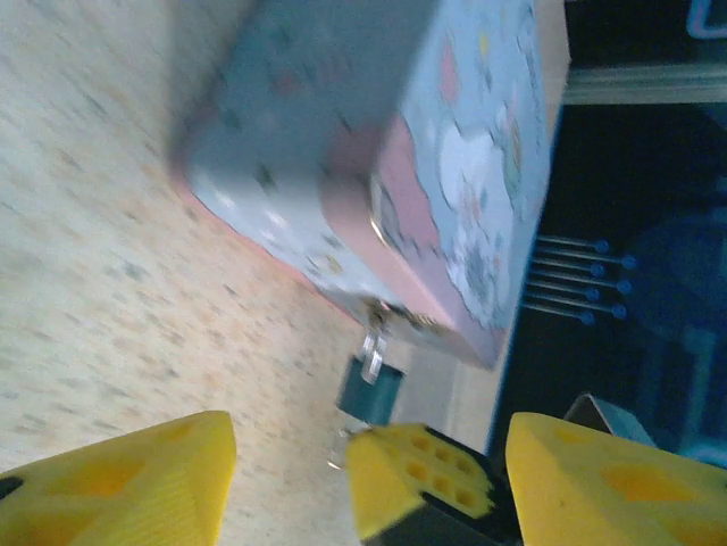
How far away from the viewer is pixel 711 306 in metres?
0.59

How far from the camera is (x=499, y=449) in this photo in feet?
2.21

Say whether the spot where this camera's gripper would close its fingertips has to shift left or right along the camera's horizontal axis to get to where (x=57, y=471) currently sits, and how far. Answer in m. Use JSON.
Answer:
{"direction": "left", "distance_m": 0.047}

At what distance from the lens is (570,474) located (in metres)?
0.07

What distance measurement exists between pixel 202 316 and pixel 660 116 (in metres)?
0.77

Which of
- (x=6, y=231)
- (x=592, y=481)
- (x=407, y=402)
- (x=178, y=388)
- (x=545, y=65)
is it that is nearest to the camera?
(x=592, y=481)

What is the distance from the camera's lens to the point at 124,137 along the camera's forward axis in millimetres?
122

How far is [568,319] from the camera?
26.22 inches

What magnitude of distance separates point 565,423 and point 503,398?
0.65 metres

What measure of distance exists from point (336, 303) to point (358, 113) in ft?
0.38

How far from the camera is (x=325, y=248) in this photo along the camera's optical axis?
13.1 centimetres

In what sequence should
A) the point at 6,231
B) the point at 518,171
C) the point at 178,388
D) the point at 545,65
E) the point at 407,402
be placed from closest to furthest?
the point at 6,231 < the point at 178,388 < the point at 518,171 < the point at 407,402 < the point at 545,65

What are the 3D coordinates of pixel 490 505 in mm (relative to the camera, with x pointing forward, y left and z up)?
(191, -55, -101)

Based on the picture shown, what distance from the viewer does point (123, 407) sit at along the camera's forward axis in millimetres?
136

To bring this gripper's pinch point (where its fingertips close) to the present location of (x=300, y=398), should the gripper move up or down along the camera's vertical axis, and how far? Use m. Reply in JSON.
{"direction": "down", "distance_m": 0.027}

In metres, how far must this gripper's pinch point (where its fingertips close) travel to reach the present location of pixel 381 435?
0.11

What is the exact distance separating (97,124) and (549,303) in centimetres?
67.7

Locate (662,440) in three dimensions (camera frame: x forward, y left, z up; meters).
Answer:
(0.582, -0.399, -0.224)

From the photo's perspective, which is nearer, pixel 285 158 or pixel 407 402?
pixel 285 158

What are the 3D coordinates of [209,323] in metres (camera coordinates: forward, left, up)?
(0.159, 0.055, -0.018)

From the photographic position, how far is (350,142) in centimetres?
10.4

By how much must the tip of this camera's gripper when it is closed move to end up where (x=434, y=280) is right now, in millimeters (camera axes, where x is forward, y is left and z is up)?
(42, -20, 32)

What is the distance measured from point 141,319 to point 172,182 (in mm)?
43

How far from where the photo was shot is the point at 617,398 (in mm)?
615

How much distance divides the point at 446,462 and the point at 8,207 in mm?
190

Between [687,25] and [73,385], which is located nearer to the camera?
[73,385]
